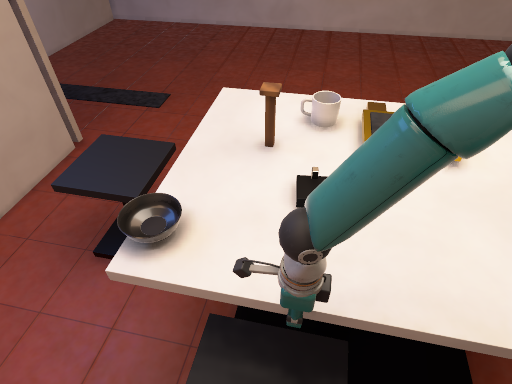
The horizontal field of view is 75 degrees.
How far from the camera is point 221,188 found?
86.7 centimetres

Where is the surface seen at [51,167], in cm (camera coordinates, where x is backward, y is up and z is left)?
(-219.4, 16.1, 134.4)

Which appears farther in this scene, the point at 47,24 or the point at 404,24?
the point at 404,24

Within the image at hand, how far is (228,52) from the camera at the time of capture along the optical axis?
3715 millimetres

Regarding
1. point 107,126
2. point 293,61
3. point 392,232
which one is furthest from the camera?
point 293,61

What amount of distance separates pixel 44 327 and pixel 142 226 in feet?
3.40

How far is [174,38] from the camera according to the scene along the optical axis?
407.6 cm

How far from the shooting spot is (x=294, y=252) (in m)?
0.41

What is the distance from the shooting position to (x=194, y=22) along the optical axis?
450.9 centimetres

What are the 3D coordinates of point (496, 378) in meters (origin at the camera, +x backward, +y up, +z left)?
(-1.249, -0.698, -0.900)

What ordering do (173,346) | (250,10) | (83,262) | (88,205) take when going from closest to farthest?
(173,346) < (83,262) < (88,205) < (250,10)

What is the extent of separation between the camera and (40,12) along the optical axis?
11.512 feet

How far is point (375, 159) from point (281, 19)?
4.49 metres

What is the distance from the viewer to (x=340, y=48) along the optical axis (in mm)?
3767

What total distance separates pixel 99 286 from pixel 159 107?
169.3 cm

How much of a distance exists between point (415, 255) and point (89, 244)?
1594mm

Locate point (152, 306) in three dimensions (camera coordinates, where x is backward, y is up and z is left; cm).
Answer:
(-147.8, -50.7, 45.8)

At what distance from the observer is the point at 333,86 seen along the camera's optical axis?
306.3 cm

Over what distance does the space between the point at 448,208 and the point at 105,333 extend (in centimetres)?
135.6

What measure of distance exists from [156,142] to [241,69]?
2096 mm

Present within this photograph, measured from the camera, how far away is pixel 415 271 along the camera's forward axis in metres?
0.68

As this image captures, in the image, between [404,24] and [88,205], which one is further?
[404,24]

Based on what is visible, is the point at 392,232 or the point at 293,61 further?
the point at 293,61
